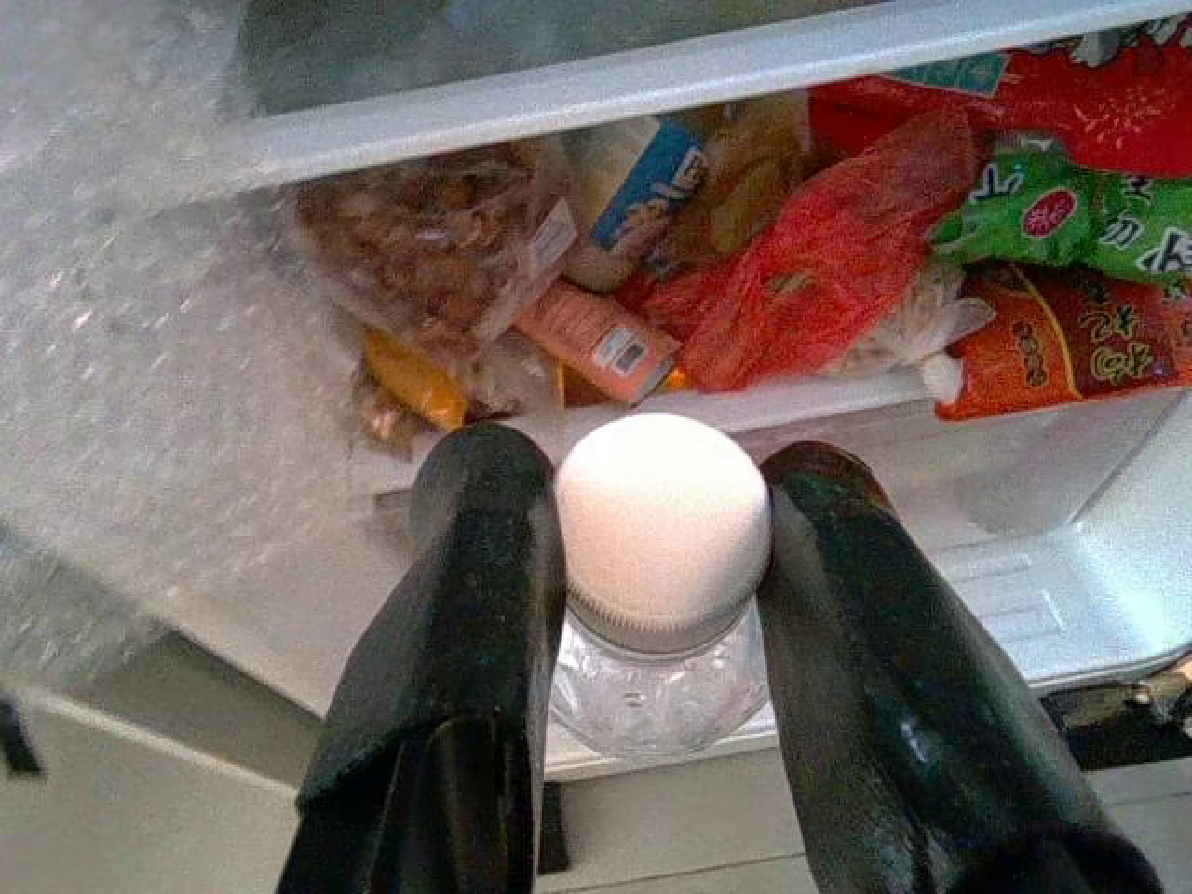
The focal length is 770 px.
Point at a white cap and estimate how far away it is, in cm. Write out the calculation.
Location: (663, 503)
Edges: (650, 415), (682, 651)
Size in the image = √((682 − 650)² + (651 − 415)²) = 238 px
Real size ≈ 2.9 cm
Depth = focal length × real size / size in the image = 770 × 2.9 / 238 = 9.4 cm
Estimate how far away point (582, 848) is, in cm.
70.0
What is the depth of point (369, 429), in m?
0.455
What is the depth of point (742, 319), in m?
0.443
